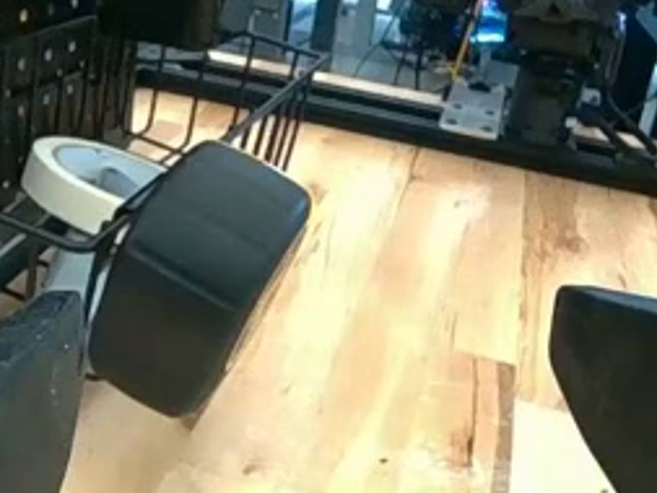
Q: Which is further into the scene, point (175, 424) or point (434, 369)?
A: Point (434, 369)
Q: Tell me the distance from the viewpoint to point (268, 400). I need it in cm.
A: 37.7 cm
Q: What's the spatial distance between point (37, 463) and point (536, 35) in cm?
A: 66.1 cm
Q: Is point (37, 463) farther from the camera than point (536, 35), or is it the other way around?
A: Point (536, 35)
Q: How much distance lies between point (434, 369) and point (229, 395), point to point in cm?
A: 10.6 cm
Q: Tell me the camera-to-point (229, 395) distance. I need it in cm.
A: 37.5 cm
